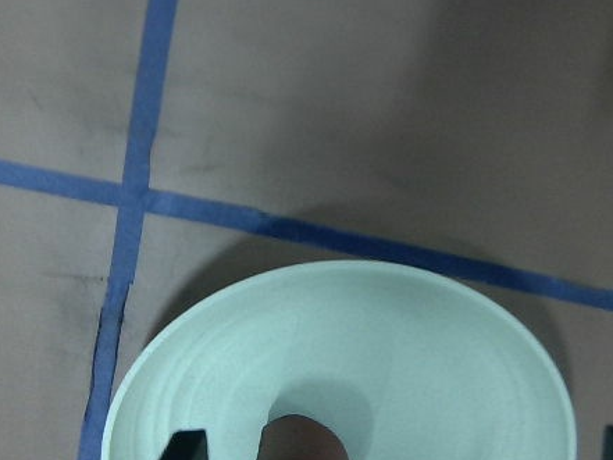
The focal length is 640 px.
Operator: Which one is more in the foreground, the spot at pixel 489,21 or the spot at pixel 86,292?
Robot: the spot at pixel 489,21
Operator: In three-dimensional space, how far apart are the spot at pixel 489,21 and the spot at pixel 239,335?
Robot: around 16.0 cm
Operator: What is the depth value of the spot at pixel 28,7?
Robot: around 23.0 cm
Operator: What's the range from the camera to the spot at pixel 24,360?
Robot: around 28.4 cm
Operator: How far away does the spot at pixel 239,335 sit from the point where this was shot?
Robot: around 27.5 cm
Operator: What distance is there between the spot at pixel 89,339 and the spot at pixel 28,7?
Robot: around 13.4 cm
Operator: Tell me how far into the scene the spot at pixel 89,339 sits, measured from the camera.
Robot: around 28.0 cm
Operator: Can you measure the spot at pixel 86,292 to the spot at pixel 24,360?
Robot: around 4.4 cm
